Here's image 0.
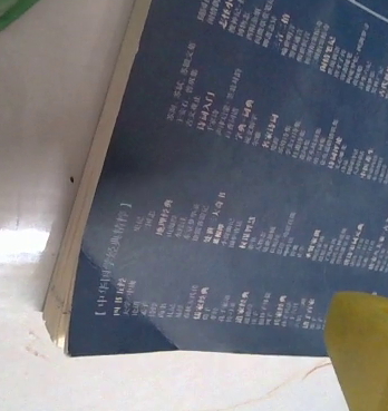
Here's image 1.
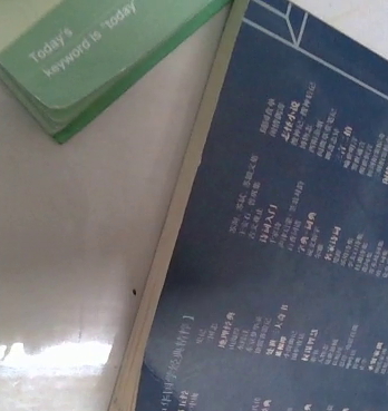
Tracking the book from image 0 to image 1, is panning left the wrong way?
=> yes
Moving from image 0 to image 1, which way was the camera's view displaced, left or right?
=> left
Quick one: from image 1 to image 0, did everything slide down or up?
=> up
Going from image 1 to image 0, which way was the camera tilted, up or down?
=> down
